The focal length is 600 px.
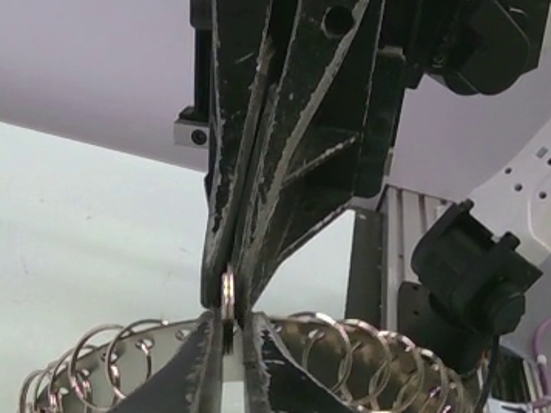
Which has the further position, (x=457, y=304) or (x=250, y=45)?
(x=457, y=304)

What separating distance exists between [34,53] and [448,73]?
651 millimetres

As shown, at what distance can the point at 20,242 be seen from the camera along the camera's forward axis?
0.577 meters

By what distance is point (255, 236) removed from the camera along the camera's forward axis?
5.88 inches

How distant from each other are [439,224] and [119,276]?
0.961 feet

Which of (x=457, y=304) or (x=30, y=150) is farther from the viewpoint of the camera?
(x=30, y=150)

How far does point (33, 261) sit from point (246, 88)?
461 millimetres

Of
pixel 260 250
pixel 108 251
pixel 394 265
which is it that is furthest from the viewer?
pixel 394 265

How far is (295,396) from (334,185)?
0.123 m

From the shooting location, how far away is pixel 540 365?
56.3 cm

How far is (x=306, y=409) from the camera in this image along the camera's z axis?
3.31 inches

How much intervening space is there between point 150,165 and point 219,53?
0.599 m

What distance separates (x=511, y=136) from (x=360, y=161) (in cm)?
62.2

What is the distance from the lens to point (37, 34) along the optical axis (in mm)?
778

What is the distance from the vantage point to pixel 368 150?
0.205 meters

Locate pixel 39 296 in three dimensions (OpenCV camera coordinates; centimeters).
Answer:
(-21.1, 8.0, 52.1)

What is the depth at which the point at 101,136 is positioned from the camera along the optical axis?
2.749 ft

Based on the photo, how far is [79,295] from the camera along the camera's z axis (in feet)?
1.741

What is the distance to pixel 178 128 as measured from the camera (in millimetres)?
225

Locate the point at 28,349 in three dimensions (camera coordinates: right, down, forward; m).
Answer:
(-0.199, 0.115, 0.468)

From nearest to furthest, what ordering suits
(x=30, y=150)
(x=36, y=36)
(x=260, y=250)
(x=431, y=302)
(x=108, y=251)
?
1. (x=260, y=250)
2. (x=431, y=302)
3. (x=108, y=251)
4. (x=30, y=150)
5. (x=36, y=36)

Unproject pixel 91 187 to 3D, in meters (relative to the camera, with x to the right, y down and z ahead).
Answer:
(-0.210, -0.022, 0.680)
